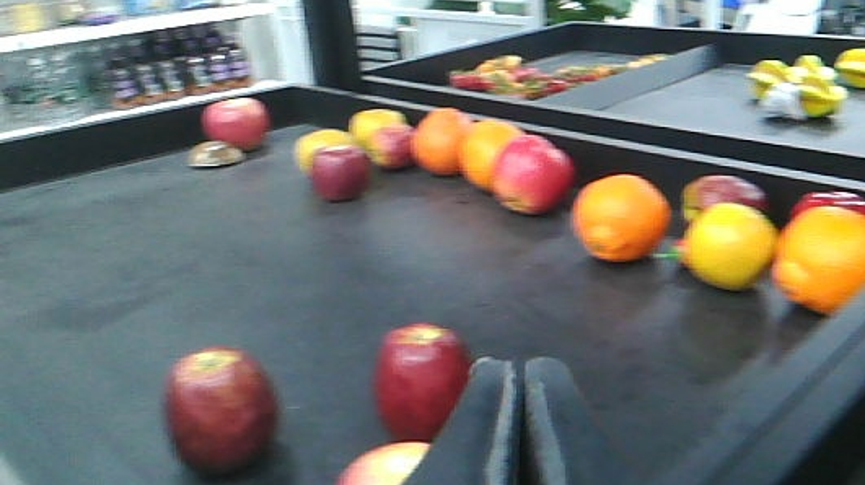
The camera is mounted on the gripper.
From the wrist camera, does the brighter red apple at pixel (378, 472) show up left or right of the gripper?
left
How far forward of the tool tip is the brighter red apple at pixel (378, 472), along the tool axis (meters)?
0.258
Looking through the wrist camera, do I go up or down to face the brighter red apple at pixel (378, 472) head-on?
down
